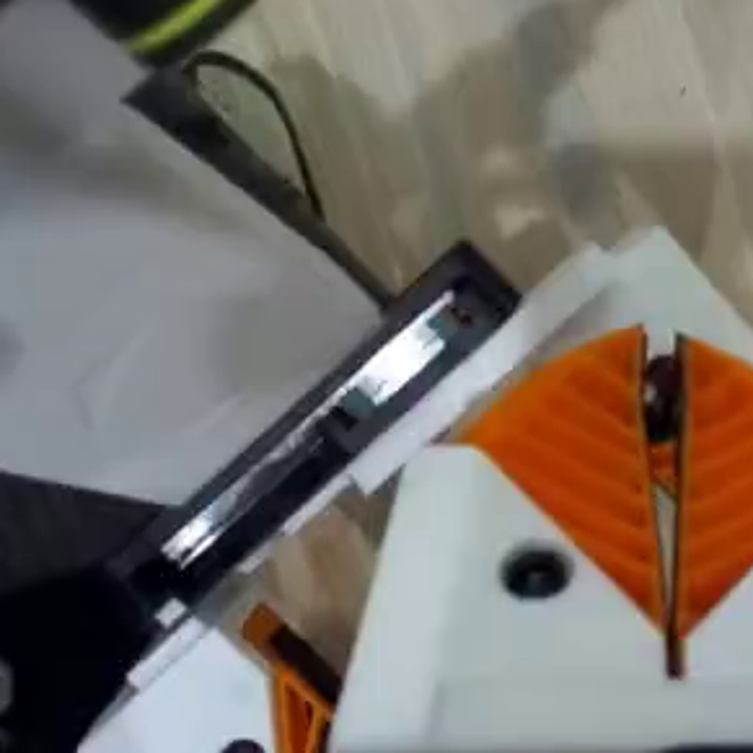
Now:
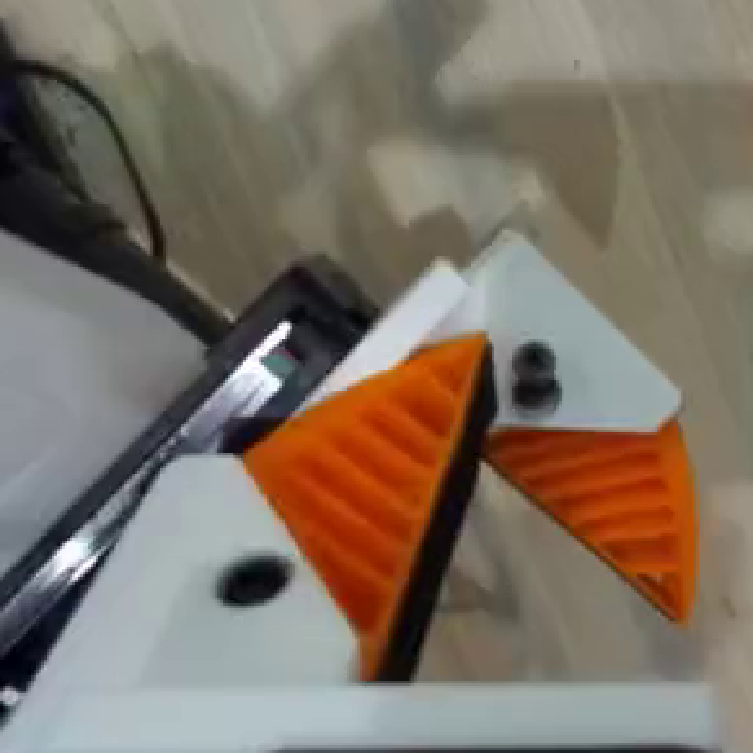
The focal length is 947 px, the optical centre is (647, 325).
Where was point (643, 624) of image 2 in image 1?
hidden
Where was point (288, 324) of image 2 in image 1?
[452, 293]
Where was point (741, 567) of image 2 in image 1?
out of view
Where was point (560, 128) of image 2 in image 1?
[662, 152]
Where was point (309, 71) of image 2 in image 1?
[435, 87]
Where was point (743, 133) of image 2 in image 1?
out of view
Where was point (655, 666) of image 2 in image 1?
hidden
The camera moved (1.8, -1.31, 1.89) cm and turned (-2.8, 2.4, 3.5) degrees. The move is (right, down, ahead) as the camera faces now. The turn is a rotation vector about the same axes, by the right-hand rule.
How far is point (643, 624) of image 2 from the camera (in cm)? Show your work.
Same point in image 1: hidden, so can't triangulate
Estimated depth: about 39.8 cm
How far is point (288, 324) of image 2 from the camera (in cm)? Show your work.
Same point in image 1: (452, 293)
Lens distortion: small
Without the rotation = (452, 293) rotated by (2.8, -2.4, -3.5) degrees = (407, 259)
Parallax in x = 407 - 288 = 119 px
Pixels from centre = 407 - 647 = -240 px
Depth = (focal length * move right - pixels from centre * move ahead) / parallax = (947 * 1.8 - (-240) * 1.89) / 119 = (1704.6 - (-453.6)) / 119 = 2158.2 / 119 = 18.1 cm
